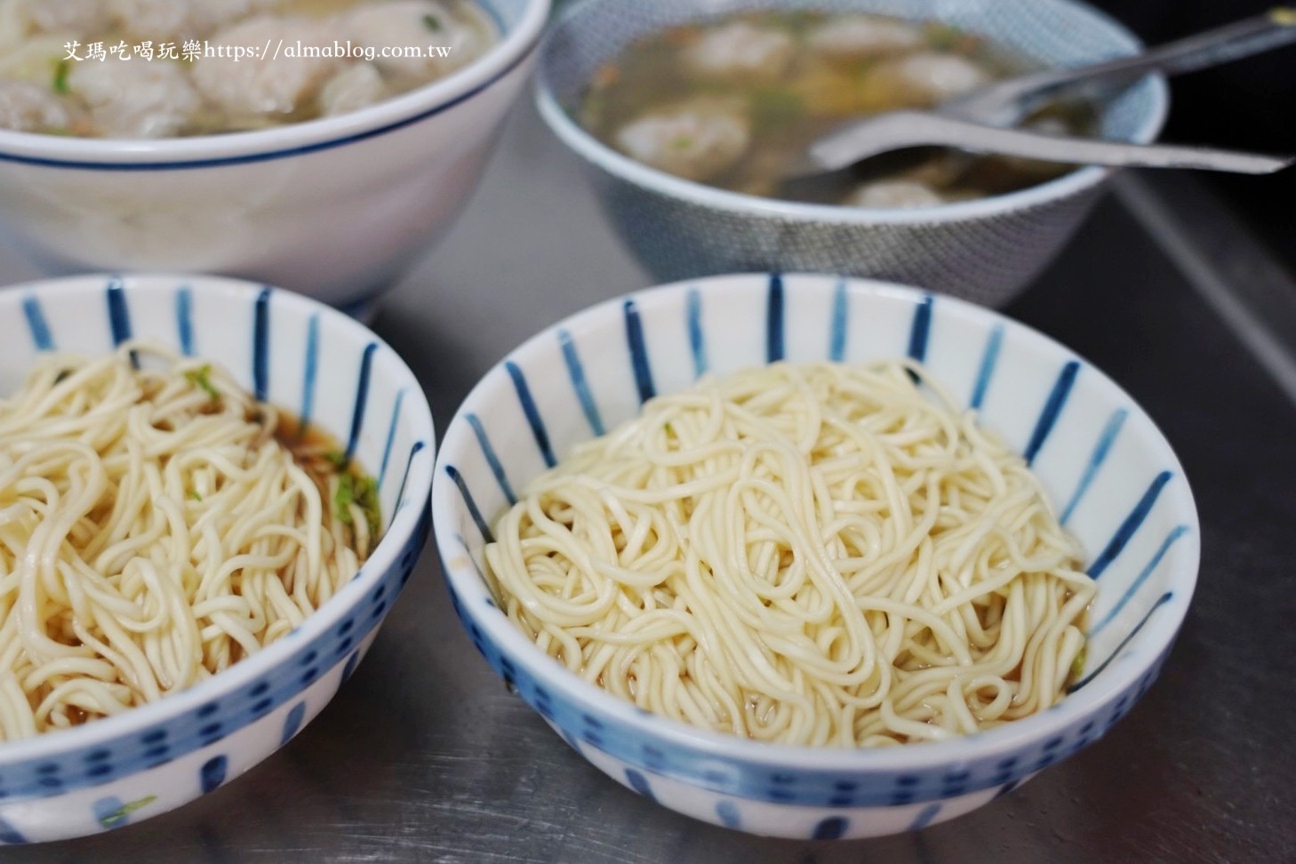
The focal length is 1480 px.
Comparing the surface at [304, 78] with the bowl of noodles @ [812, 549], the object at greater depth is the surface at [304, 78].
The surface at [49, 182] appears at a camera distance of 30.1cm.
